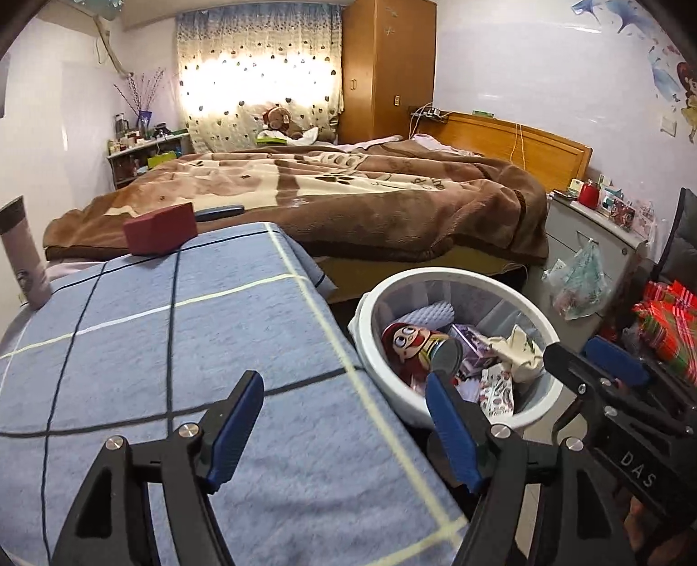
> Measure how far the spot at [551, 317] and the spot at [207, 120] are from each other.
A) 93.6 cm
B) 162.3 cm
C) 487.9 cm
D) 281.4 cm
D
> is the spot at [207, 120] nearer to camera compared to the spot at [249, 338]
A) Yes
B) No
B
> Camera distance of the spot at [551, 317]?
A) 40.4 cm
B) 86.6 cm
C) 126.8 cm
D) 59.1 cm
B
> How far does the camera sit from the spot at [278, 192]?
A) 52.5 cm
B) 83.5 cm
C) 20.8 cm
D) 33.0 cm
B
